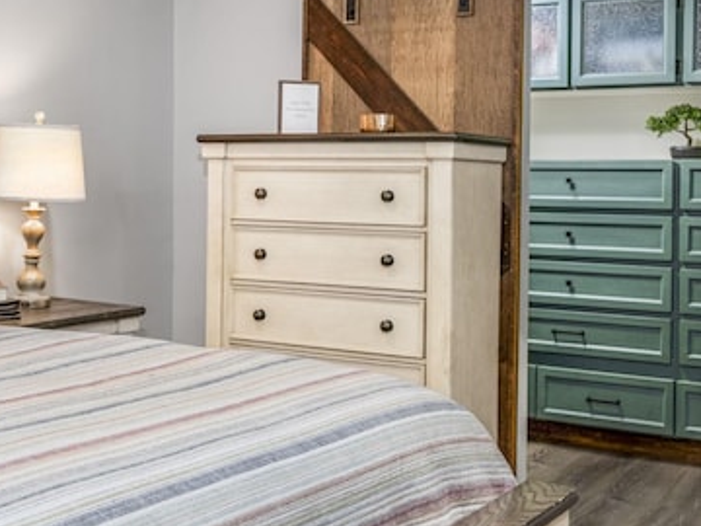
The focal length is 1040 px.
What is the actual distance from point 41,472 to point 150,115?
348 centimetres

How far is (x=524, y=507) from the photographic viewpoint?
66.5 inches

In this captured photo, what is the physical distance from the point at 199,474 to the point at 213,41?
3.50 meters

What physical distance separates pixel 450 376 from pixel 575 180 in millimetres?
1991

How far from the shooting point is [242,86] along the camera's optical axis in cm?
448

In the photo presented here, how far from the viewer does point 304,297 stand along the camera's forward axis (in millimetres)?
3556

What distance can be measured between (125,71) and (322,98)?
0.86 meters

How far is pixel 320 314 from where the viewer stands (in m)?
3.52

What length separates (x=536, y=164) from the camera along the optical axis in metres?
5.04

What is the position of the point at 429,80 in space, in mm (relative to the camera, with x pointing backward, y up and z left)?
(-4030, 712, -308)

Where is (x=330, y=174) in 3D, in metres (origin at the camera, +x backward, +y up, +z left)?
(-3.48, 0.30, 0.07)

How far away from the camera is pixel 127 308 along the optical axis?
3754 millimetres

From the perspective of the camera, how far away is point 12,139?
11.6ft

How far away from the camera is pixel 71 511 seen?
1127 millimetres

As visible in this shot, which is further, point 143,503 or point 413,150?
point 413,150

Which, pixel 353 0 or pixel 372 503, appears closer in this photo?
pixel 372 503

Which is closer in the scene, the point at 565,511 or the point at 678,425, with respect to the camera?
the point at 565,511

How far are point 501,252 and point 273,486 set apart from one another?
2.58 metres

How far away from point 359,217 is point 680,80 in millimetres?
2114

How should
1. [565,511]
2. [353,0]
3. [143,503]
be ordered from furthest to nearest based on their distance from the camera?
[353,0]
[565,511]
[143,503]

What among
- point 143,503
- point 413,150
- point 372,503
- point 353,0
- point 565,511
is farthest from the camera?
point 353,0

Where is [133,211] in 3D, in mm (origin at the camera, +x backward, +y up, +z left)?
(-4478, 224, 939)

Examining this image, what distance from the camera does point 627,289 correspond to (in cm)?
492
